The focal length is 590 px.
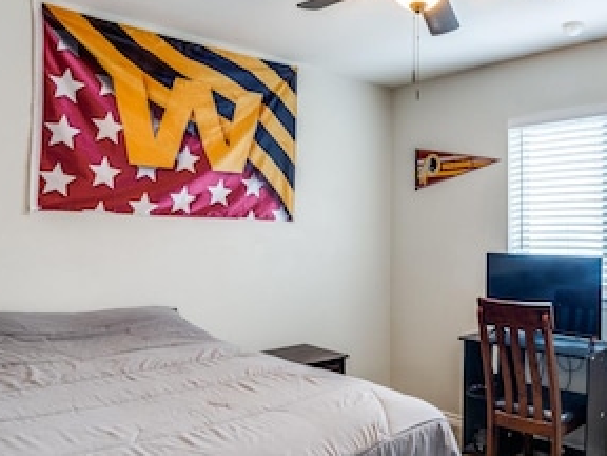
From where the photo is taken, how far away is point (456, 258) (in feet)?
13.3

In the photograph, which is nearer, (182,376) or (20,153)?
(182,376)

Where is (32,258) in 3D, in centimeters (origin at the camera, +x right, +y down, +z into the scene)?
(-127, 15, 331)

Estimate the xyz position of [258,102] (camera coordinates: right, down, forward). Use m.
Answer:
(-0.24, -0.80, 3.94)

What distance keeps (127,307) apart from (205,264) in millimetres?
503

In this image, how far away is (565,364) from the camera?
3.30 meters

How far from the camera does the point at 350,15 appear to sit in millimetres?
3141

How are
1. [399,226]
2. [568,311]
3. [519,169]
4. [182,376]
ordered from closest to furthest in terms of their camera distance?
[182,376]
[568,311]
[519,169]
[399,226]

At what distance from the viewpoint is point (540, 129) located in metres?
3.58

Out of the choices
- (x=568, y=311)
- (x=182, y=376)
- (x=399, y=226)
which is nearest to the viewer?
(x=182, y=376)

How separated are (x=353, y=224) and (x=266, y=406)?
250cm

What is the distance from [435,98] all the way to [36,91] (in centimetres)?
246

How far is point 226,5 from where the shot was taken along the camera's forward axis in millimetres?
3186

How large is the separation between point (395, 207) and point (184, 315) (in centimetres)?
177

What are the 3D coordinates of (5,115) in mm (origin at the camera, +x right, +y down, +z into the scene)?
(-1361, -538, 3246)

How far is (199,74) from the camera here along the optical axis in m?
3.73

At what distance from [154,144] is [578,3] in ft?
7.87

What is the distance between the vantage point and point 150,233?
11.9 feet

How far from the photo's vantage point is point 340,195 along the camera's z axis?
4358 millimetres

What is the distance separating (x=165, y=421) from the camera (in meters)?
1.96

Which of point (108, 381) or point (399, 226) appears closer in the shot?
point (108, 381)

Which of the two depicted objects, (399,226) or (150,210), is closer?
(150,210)

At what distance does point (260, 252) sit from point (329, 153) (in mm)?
885
